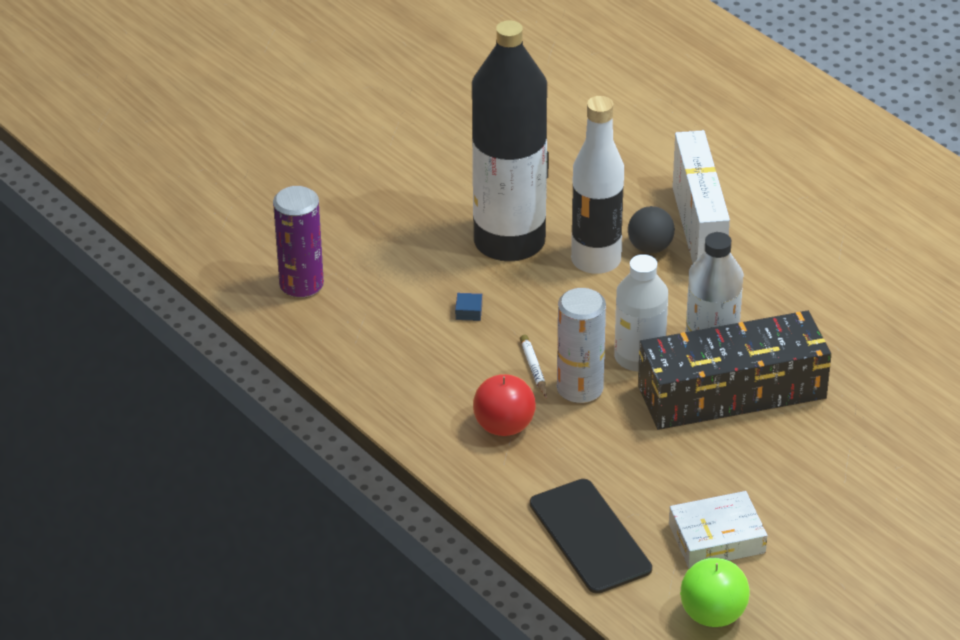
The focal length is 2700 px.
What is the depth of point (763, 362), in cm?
300.1
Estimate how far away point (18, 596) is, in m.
3.35
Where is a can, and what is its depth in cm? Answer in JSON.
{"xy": [581, 345], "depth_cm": 299.3}
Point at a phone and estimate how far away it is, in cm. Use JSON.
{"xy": [590, 536], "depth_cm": 288.9}
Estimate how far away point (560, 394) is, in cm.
305.9
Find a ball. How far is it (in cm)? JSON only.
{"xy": [651, 229], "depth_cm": 321.3}
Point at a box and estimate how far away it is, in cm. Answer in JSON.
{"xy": [733, 369], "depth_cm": 299.2}
